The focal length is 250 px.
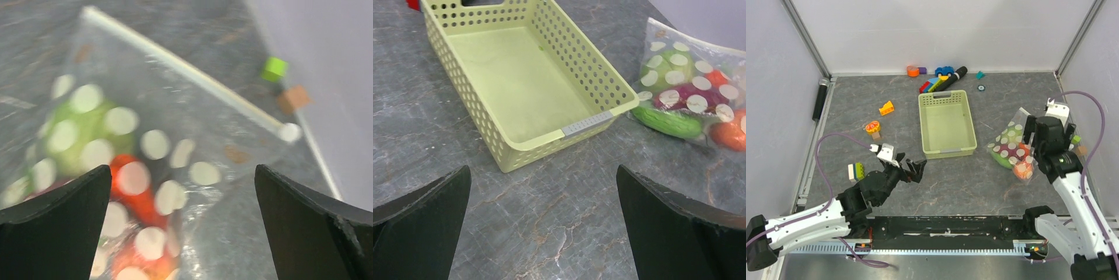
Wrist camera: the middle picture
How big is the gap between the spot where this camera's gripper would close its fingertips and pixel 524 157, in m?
0.15

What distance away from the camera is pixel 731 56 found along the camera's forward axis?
48.7 cm

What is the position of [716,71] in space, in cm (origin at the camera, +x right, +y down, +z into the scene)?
(25.8, -11.2, 42.8)

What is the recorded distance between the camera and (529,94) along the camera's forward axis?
0.40 metres

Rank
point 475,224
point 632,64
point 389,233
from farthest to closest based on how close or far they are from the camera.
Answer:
point 632,64, point 475,224, point 389,233

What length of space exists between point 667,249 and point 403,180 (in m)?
0.28

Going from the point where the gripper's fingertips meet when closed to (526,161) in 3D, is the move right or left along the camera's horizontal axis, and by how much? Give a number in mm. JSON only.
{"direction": "left", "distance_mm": 33}

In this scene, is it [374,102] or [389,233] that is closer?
[389,233]

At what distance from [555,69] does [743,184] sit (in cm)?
39.7

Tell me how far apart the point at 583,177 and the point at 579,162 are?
24 millimetres

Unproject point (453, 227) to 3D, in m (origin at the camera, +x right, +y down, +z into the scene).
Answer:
(-0.051, 0.041, 0.117)

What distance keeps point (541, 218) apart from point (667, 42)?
394mm

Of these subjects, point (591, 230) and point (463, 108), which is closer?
point (591, 230)

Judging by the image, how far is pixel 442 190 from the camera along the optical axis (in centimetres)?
10.4

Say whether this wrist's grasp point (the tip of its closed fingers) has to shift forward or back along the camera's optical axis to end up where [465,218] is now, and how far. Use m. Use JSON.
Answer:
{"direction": "forward", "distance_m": 0.127}

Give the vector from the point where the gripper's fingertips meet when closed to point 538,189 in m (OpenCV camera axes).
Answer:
(-0.018, 0.045, 0.175)

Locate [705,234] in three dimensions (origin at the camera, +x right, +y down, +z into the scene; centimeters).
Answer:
(3.9, 2.5, 6.9)

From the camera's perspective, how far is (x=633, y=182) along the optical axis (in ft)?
0.40

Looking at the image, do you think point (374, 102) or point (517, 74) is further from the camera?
point (517, 74)

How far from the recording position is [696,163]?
453 mm

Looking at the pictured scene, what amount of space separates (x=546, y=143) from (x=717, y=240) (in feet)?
0.69

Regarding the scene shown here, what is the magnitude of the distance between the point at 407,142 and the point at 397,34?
202 millimetres

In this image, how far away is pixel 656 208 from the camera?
0.321 feet

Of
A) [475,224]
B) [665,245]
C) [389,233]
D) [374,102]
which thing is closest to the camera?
[389,233]

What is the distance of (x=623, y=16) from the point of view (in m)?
0.67

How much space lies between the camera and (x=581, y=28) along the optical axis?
0.57 meters

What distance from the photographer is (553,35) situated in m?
0.45
